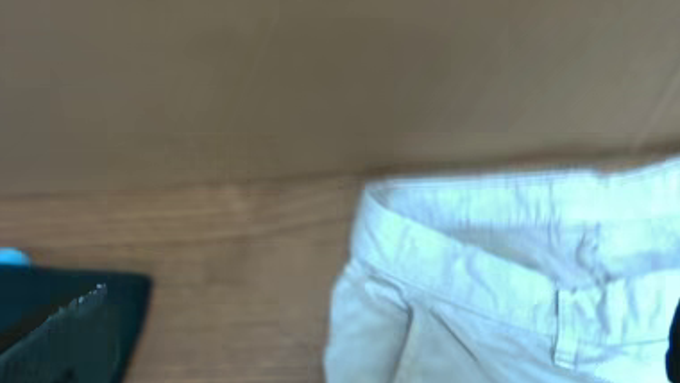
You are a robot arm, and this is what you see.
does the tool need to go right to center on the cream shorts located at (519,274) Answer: yes
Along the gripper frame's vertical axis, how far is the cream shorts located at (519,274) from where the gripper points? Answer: Move 199 millimeters down.
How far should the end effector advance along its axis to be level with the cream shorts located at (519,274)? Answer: Around 235 millimeters forward.
